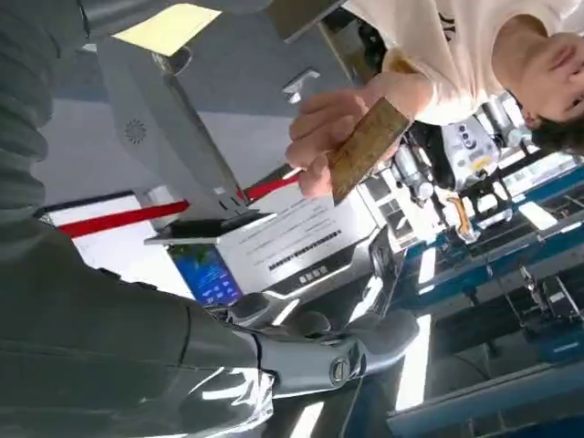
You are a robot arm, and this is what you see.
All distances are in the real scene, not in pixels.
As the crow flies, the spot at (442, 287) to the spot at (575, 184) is 2.6 metres.
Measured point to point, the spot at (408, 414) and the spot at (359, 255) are 4.6 metres apart.
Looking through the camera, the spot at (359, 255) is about 6.9 metres away.
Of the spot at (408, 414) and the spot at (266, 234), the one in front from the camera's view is the spot at (408, 414).
